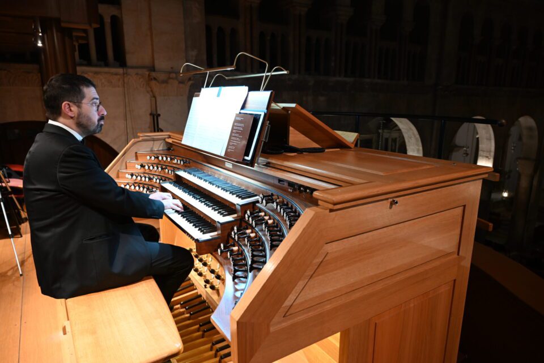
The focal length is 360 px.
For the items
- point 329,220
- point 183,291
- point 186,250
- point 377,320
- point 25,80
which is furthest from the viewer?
point 25,80

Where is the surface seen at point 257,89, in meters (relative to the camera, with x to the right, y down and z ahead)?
(-0.29, -1.83, 7.20)

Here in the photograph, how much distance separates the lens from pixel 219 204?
7.50 feet

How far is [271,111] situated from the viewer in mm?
2408

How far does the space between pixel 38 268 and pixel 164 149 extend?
2071mm

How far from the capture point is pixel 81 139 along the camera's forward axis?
1836mm

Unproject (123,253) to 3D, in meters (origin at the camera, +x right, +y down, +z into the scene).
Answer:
(-0.74, 0.36, 1.80)

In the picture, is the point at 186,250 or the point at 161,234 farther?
the point at 161,234

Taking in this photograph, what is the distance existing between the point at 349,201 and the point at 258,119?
3.02ft

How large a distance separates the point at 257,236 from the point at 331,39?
23.9 feet

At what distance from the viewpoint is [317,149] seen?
2.40 metres

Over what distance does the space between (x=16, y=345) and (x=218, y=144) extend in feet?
5.46

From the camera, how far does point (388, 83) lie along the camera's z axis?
9219mm

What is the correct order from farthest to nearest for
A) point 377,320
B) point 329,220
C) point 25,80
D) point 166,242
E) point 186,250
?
point 25,80 → point 166,242 → point 186,250 → point 377,320 → point 329,220

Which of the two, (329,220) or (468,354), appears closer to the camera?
(329,220)

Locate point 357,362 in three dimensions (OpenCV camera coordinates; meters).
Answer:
(0.39, 0.82, 1.62)

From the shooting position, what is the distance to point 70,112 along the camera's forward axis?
67.7 inches

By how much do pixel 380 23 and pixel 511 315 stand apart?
7446mm

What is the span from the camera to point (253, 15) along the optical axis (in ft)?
22.2

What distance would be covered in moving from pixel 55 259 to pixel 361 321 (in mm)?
1431

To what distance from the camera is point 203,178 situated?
2.64 metres

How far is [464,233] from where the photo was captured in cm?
186

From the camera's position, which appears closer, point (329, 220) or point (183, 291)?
point (329, 220)
